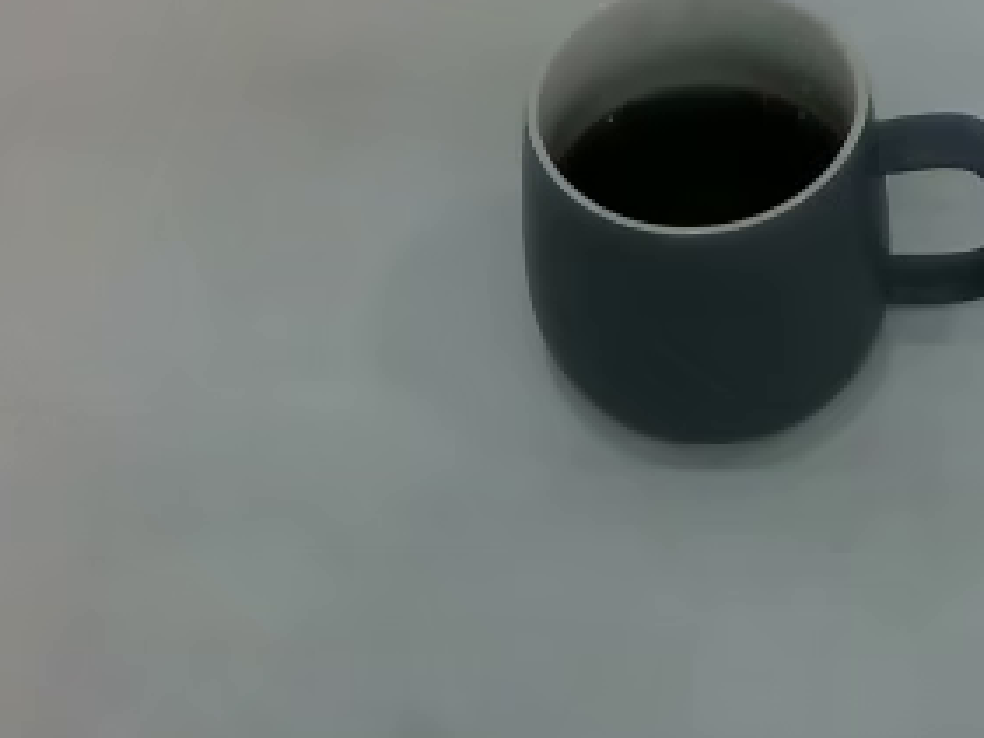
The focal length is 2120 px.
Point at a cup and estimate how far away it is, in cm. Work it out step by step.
Location: (691, 323)
Opposite edges: (614, 4), (856, 368)
Apparent size = √((856 - 614)² + (368 - 4)²) = 437 px
True size ≈ 11.4 cm
Depth = focal length · true size / apparent size = 2120 · 11.4 / 437 = 55.3 cm
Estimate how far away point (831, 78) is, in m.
0.52
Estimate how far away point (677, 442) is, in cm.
57.7
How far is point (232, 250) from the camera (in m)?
0.62
